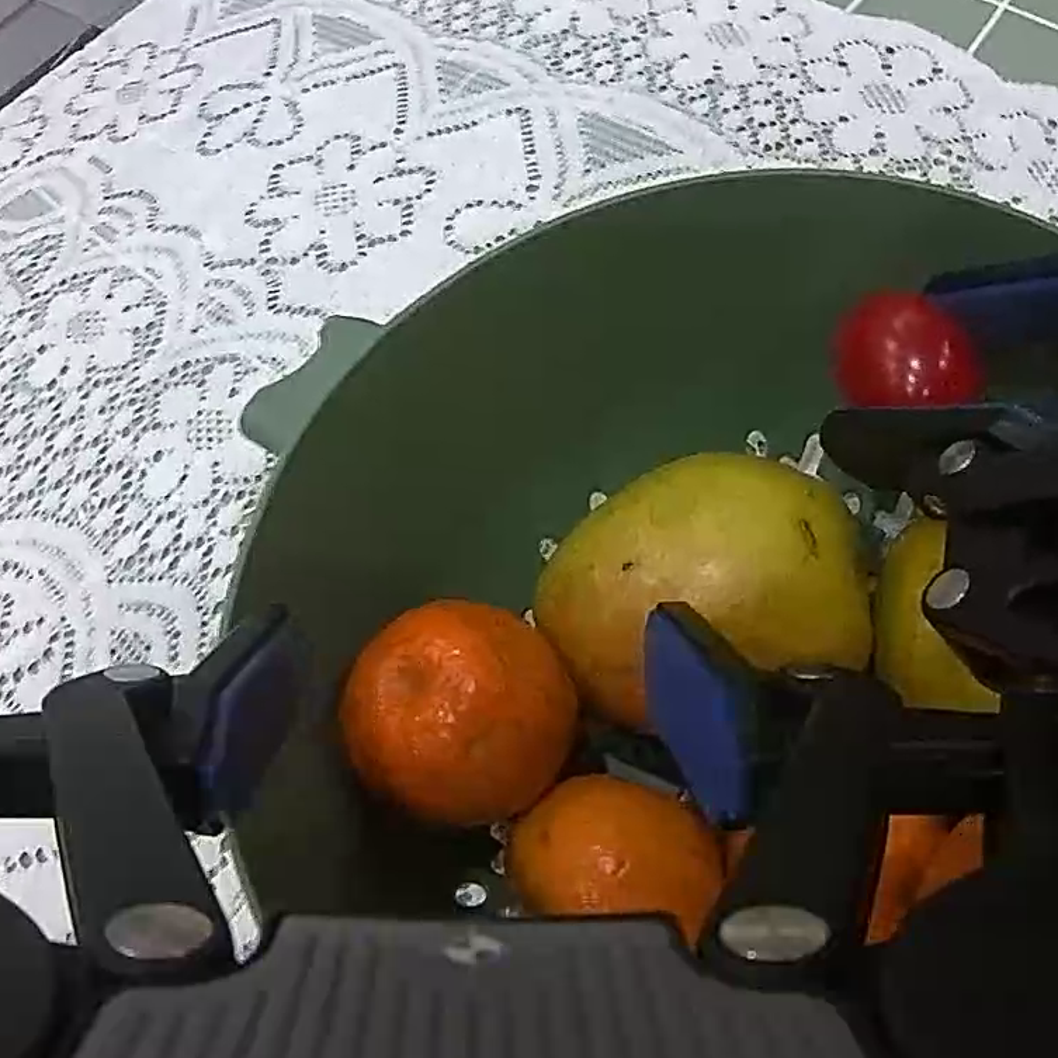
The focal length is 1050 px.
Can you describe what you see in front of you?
I see a green bowl holding orange citrus fruits and yellow-green mangoes, resting on a white lace cloth. Black grippers with blue pads are in view, and one on the right is holding a small red tomato over the bowl.
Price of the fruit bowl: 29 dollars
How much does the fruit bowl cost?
29 dollars
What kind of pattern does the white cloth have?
Lacy floral pattern
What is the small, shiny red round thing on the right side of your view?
It looks like a small red tomato.
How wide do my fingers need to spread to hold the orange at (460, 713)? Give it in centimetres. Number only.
4
